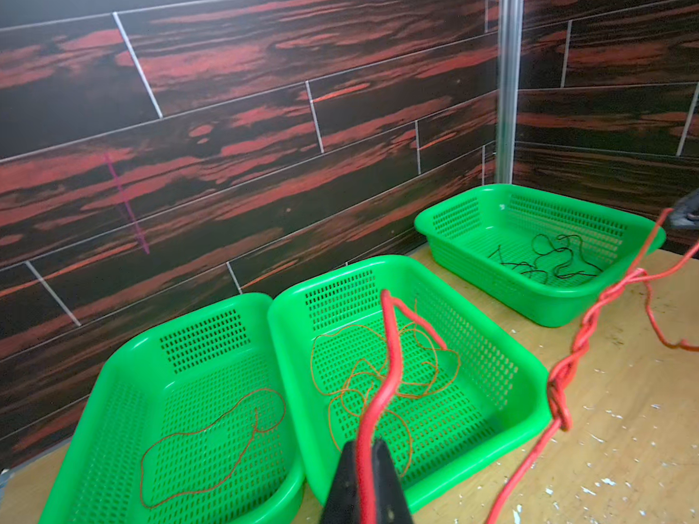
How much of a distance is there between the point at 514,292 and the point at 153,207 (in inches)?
22.17

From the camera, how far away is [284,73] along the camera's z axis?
52.5 centimetres

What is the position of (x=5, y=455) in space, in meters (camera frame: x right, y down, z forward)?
(-0.519, 0.274, 0.491)

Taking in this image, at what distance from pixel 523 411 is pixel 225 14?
60.6 cm

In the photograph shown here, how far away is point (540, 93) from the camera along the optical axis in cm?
70.9

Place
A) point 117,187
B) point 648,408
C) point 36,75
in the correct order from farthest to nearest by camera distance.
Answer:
point 117,187, point 36,75, point 648,408

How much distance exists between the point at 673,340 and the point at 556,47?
21.92 inches

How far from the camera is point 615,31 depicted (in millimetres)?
565

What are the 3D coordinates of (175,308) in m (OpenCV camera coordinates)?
(-0.295, 0.076, 0.553)

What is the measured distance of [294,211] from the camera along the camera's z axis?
0.610 metres

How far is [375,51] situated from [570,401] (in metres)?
0.602

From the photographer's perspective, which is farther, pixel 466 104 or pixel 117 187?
pixel 466 104

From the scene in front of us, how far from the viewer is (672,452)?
0.322 meters

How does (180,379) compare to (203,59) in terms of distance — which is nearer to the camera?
(203,59)

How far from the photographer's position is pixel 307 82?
0.547 meters

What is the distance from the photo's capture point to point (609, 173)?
2.142 feet

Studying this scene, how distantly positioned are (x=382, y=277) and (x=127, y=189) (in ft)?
1.322

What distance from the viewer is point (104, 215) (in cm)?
46.2

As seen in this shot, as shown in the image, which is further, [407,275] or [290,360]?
[407,275]

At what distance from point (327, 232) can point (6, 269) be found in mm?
467

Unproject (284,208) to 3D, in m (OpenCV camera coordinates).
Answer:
(-0.117, -0.091, 0.599)

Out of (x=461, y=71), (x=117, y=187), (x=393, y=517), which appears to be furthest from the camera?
(x=461, y=71)

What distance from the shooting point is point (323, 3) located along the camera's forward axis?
522 millimetres
